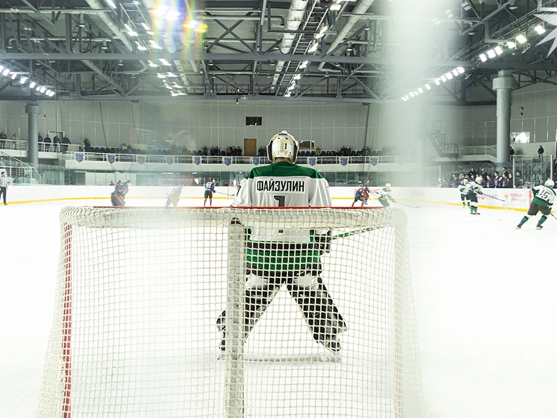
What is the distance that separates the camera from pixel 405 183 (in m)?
1.70

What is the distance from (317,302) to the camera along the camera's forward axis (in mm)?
2537

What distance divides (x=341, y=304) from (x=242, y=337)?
7.47ft

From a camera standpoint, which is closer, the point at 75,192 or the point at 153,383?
the point at 153,383

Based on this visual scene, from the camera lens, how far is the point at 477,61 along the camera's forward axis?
17.5 m

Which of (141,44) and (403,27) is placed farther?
(141,44)

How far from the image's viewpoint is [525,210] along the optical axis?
16.0 meters

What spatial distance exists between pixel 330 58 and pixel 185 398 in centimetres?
1601

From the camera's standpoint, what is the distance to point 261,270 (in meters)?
2.10

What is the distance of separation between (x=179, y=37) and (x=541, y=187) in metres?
11.0

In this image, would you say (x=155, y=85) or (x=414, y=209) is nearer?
(x=414, y=209)

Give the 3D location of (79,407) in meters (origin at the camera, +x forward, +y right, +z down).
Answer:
(2.13, -0.81, 0.81)

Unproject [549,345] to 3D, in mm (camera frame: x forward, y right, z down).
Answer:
(3160, 1656, 836)

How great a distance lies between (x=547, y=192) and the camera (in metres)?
10.00

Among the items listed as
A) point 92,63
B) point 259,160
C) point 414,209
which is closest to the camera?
point 414,209

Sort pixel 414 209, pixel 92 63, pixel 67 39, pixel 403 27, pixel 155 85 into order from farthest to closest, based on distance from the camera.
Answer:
1. pixel 155 85
2. pixel 92 63
3. pixel 67 39
4. pixel 414 209
5. pixel 403 27

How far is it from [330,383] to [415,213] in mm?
910

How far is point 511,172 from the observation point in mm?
17417

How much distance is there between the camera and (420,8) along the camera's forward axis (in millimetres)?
1882

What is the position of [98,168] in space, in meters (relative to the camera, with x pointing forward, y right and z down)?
(28.06, -9.65, -2.16)

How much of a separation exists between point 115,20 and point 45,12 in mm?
1829

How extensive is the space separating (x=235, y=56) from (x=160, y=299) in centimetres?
1444

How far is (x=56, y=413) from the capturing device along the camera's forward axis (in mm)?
1955
